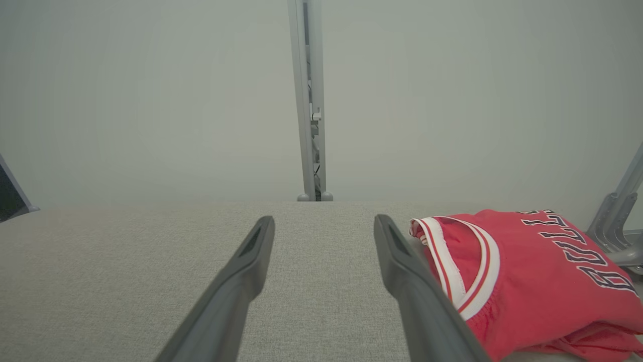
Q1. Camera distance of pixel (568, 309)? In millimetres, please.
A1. Roughly 197mm.

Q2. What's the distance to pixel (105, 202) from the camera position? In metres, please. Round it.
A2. 0.82m from the camera.

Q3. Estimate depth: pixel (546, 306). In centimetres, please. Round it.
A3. Estimated at 20cm.

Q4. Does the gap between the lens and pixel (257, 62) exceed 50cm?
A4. yes

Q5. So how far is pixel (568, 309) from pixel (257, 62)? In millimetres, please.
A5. Approximately 725mm.

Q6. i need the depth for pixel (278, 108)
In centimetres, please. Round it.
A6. Close to 68cm.

